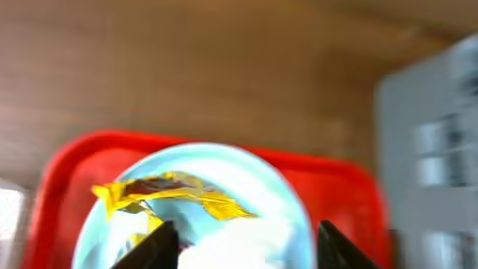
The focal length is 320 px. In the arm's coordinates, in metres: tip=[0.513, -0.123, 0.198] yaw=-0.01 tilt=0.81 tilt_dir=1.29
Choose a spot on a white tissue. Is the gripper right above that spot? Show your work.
White tissue: pixel (235, 246)
Spot straight below the gripper: (193, 231)
Error right in the image ≈ 0.031 m
Error up in the image ≈ -0.011 m
Image right, in the arm's axes = (cos(yaw), sin(yaw)) = (cos(-0.01), sin(-0.01)) = (1.000, -0.010)
Image up, in the arm's axes = (-sin(yaw), cos(yaw)) = (0.010, 1.000)
Move = error right × image right + error up × image up = 0.031 × (1.000, -0.010) + (-0.011) × (0.010, 1.000) = (0.031, -0.011) m
New position = tip + move = (0.513, -0.123) + (0.031, -0.011) = (0.544, -0.134) m
Distance to move = √(0.031² + (-0.011)²) = 0.033 m
Lined up (within 0.02 m)? 0.033 ≥ 0.02, so no
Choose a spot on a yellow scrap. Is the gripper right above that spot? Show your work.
Yellow scrap: pixel (172, 193)
Spot straight below the gripper: (193, 231)
Error right in the image ≈ -0.017 m
Error up in the image ≈ 0.027 m
Image right, in the arm's axes = (cos(yaw), sin(yaw)) = (cos(-0.01), sin(-0.01)) = (1.000, -0.010)
Image up, in the arm's axes = (-sin(yaw), cos(yaw)) = (0.010, 1.000)
Move = error right × image right + error up × image up = -0.017 × (1.000, -0.010) + 0.027 × (0.010, 1.000) = (-0.017, 0.027) m
New position = tip + move = (0.513, -0.123) + (-0.017, 0.027) = (0.496, -0.096) m
Distance to move = √((-0.017)² + 0.027²) = 0.032 m
Lined up (within 0.02 m)? 0.032 ≥ 0.02, so no
